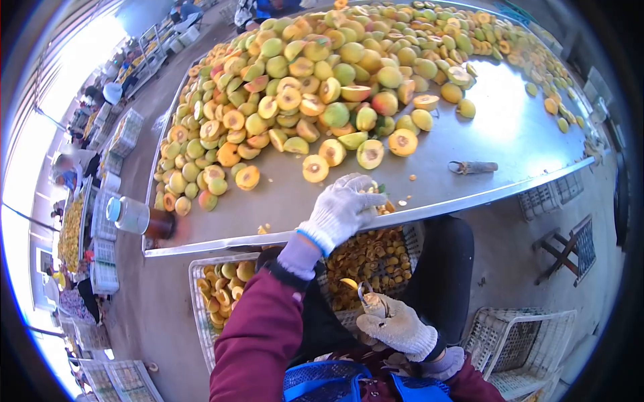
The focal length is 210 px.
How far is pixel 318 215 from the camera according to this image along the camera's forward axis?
326 mm

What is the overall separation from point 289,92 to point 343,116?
0.138m

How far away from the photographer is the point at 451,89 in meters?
0.438

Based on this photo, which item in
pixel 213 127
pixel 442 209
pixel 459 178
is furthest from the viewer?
pixel 213 127

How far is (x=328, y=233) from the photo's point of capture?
1.010ft

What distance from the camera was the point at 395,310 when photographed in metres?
0.244

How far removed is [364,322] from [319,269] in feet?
0.471

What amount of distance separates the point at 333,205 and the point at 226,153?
0.345 meters

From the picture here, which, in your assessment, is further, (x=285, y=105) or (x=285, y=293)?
(x=285, y=105)

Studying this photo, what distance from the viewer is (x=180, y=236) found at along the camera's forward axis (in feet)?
1.876

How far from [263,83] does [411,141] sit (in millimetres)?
387

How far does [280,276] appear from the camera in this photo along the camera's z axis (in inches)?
11.14

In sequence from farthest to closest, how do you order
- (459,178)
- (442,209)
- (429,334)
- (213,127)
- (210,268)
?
(210,268) > (213,127) > (459,178) > (442,209) > (429,334)

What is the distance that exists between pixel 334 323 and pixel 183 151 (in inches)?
27.71

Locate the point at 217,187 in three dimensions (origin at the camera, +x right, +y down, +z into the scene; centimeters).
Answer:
(-27.1, -3.3, 52.0)

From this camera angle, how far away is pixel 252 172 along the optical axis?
0.494 meters

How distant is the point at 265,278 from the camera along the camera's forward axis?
277mm

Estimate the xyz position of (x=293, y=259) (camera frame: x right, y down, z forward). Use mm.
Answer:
(-33, 89, 293)

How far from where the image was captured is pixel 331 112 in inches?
16.99

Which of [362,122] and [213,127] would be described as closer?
[362,122]

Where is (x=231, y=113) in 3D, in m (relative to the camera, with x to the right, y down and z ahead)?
(-0.225, -0.229, 0.480)

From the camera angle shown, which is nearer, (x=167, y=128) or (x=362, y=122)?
(x=362, y=122)

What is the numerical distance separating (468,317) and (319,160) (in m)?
0.848
